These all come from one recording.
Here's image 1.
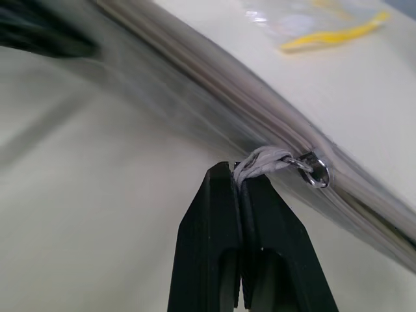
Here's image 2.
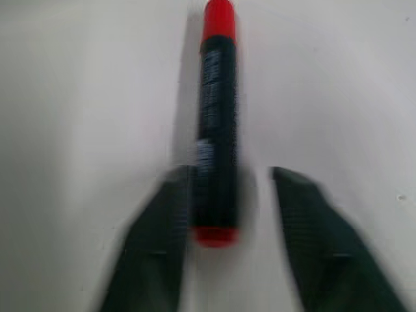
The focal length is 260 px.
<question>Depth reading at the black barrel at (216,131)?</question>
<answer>About 10.2 cm.</answer>
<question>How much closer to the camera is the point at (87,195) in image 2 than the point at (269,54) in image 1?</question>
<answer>17.7 cm.</answer>
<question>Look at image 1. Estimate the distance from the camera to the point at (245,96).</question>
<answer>About 8.0 cm.</answer>
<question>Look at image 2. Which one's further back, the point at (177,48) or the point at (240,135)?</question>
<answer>The point at (177,48).</answer>
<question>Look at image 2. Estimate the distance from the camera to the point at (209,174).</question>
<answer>About 9.6 cm.</answer>
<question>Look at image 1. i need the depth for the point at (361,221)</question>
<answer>About 8.5 cm.</answer>
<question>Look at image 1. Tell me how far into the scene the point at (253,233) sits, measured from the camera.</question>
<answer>About 6.2 cm.</answer>
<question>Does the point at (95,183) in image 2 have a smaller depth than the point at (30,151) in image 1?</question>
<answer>Yes.</answer>
